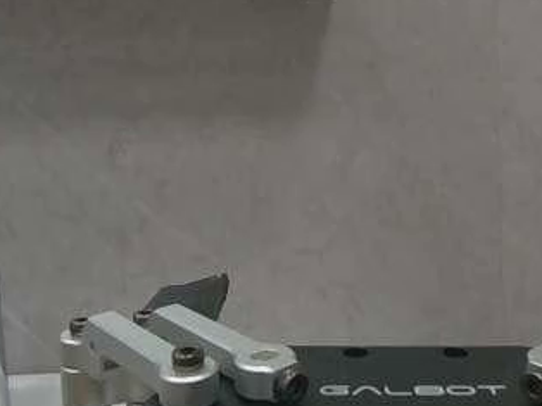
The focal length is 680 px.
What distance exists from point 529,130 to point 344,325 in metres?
0.271

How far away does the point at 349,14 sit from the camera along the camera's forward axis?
647 millimetres

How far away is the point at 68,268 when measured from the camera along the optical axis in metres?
0.694

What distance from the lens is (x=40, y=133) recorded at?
2.226ft

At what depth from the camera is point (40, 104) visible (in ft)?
2.214

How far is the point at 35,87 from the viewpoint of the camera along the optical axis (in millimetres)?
673

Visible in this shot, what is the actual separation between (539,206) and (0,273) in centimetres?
53.7

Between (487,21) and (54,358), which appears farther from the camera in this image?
(54,358)

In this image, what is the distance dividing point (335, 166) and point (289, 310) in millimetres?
150

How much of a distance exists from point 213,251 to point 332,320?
13.7cm

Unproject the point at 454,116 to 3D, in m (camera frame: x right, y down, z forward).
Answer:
(0.184, -0.086, 0.655)

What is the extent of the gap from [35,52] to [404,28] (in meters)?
0.359

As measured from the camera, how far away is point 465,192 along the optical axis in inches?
26.18

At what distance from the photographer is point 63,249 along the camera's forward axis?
0.692 metres

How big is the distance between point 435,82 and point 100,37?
0.330 meters

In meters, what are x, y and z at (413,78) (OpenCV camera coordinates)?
(0.141, -0.123, 0.652)

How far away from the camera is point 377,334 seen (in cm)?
69.1

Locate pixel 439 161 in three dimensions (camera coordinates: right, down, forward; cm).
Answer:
(16.9, -4.1, 66.2)

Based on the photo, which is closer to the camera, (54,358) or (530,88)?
(530,88)

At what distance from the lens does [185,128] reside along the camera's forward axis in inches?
26.39
